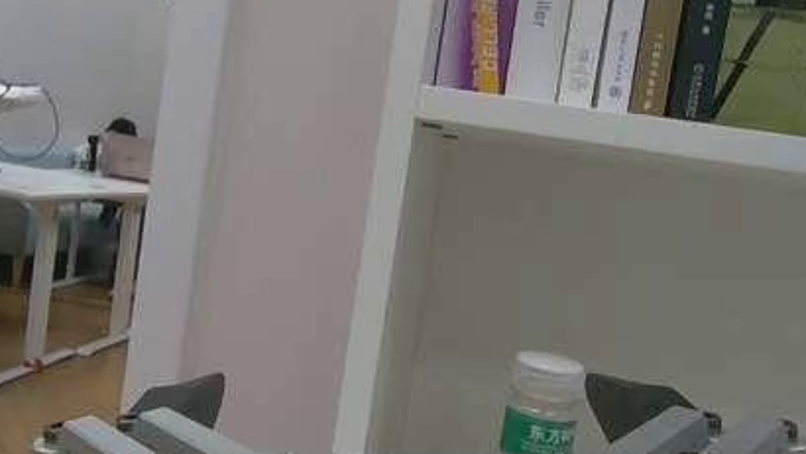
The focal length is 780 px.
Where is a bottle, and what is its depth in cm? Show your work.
Position in the image: (545, 401)
Edges: (510, 400), (578, 412)
Size in pixels = sqrt((578 - 510)^2 + (412 - 400)^2) = 69 px
Actual size: about 3.9 cm
Depth = focal length * actual size / size in pixels = 780 * 3.9 / 69 = 44.1 cm
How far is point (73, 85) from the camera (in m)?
5.10
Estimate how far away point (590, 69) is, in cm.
44.9
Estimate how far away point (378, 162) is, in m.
0.42
